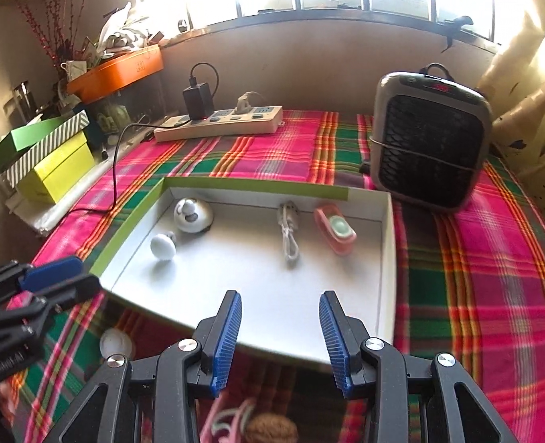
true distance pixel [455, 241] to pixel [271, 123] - 31.2 centimeters
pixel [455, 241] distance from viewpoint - 19.1 centimeters
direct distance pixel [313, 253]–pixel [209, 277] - 8.9 centimeters
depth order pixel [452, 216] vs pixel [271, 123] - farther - pixel [271, 123]
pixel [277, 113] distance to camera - 39.4 centimeters
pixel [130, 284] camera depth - 20.0 centimeters
